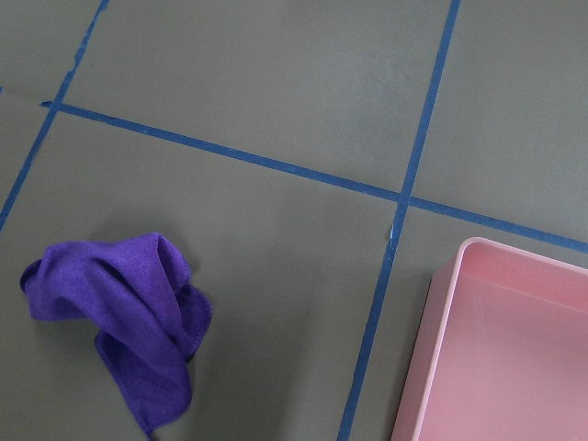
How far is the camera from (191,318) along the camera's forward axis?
418mm

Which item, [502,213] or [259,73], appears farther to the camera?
[259,73]

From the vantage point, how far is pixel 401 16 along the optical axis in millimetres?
489

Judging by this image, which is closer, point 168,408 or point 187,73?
point 168,408

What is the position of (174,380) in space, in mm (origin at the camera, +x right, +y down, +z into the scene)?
(-112, 150, 394)

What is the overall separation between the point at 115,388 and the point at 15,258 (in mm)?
175

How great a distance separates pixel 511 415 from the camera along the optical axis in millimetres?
382

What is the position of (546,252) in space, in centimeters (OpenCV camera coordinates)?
(24.7, 3.3, 41.7)

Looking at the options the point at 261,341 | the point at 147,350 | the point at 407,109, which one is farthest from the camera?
the point at 407,109

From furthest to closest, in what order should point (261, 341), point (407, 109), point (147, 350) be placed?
point (407, 109) > point (261, 341) > point (147, 350)

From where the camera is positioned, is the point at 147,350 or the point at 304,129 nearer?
the point at 147,350

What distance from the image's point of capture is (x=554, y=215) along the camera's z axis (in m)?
0.425

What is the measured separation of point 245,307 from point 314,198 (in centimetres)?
13.0

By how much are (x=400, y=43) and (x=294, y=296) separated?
1.003 feet

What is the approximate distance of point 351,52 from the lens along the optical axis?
18.92 inches

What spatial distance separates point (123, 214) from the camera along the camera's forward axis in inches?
17.72

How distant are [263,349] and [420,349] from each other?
0.146m

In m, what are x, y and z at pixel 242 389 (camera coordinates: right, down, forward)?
(-0.050, 0.161, 0.402)

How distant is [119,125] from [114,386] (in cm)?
27.5

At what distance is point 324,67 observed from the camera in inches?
18.82

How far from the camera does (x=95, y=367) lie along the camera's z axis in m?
0.415

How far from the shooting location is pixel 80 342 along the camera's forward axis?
422 mm

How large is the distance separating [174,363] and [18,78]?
1.253ft
